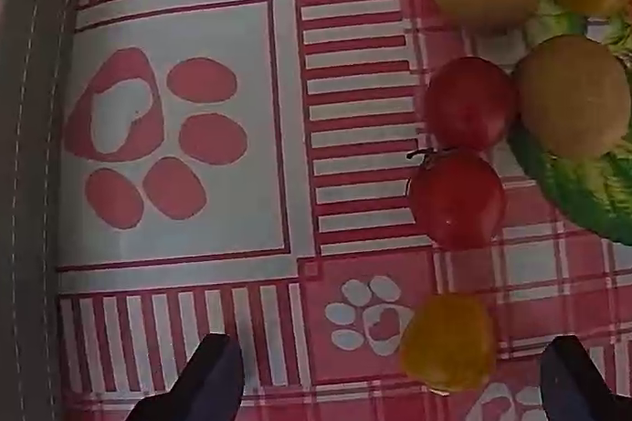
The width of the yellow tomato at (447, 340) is 2 cm.
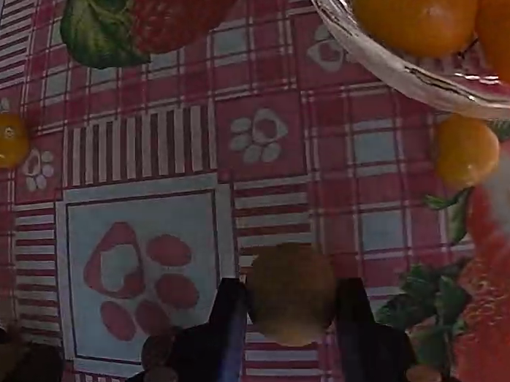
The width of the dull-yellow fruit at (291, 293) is 2 cm.
